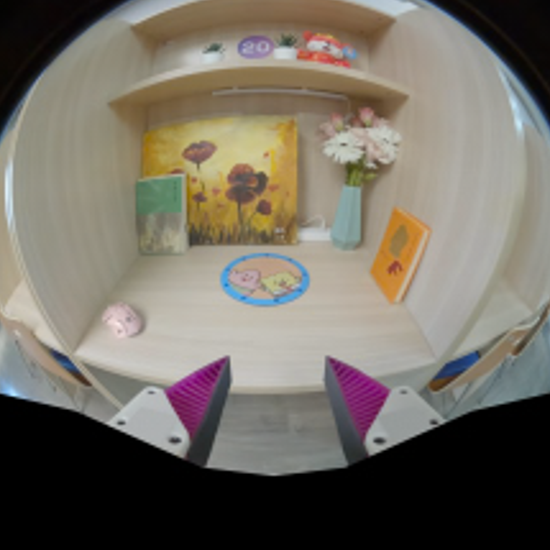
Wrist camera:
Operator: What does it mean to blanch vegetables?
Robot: Boil them briefly, then cool them quickly.
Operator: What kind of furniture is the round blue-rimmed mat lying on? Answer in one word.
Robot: Desk
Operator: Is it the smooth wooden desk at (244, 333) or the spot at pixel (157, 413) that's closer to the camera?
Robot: the spot at pixel (157, 413)
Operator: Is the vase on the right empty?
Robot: No, it has flowers in it.
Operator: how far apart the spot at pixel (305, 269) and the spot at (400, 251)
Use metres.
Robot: 0.247m
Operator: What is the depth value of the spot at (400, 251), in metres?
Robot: 0.443m
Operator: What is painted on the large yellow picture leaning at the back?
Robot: It shows dark red flowers on a yellow background.
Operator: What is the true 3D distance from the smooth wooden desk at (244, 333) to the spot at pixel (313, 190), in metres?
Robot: 0.520m
